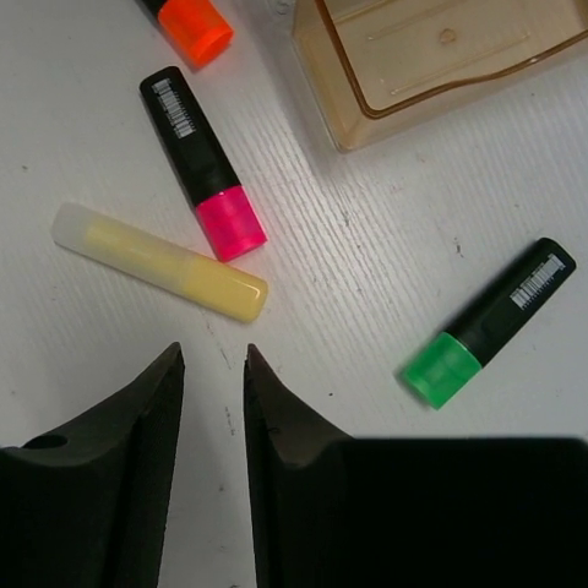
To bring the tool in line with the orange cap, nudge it left.
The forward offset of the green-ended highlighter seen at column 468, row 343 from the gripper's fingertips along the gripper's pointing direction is 6 cm.
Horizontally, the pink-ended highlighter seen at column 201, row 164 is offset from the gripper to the left.
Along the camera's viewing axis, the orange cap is 24 cm out.
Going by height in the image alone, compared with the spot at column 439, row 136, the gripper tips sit lower.
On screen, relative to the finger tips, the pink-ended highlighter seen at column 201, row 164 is higher.
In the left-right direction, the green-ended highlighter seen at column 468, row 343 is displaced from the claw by 13 cm right.
